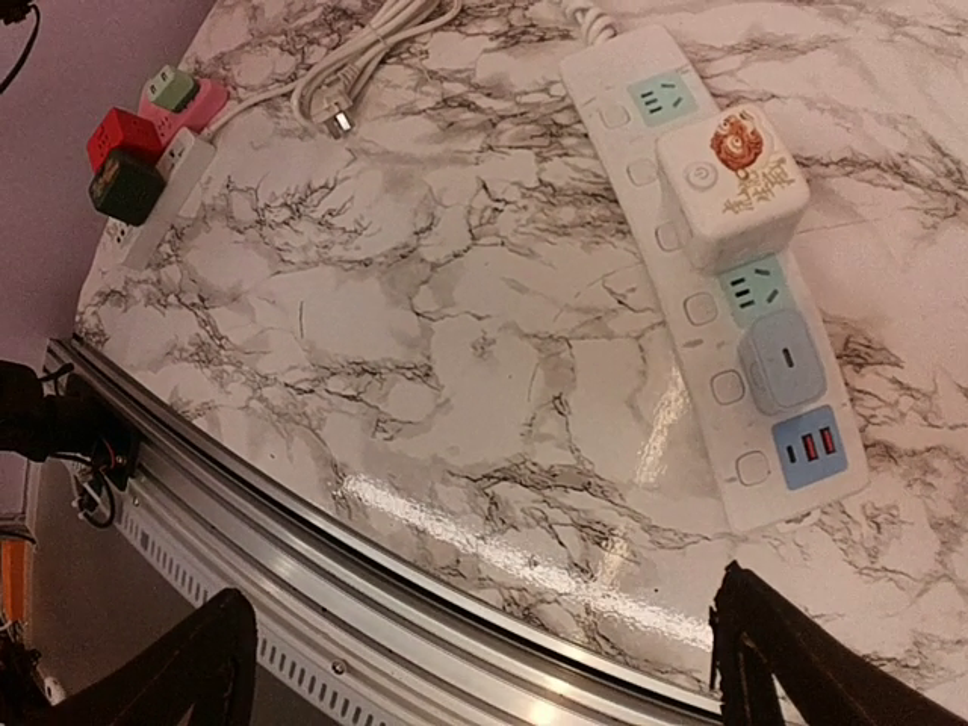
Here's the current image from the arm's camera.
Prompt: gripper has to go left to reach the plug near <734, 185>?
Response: No

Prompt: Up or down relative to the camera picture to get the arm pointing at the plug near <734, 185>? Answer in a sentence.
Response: In the gripper's camera frame, the direction toward the plug near <734, 185> is up.

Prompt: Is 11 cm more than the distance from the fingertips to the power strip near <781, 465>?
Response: No

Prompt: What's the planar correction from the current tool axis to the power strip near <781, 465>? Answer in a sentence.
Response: To center the power strip near <781, 465> on the tool axis, the gripper moves 14.9 cm right and 5.4 cm down.

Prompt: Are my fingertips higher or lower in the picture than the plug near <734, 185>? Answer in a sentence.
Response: The fingertips are lower in the picture.

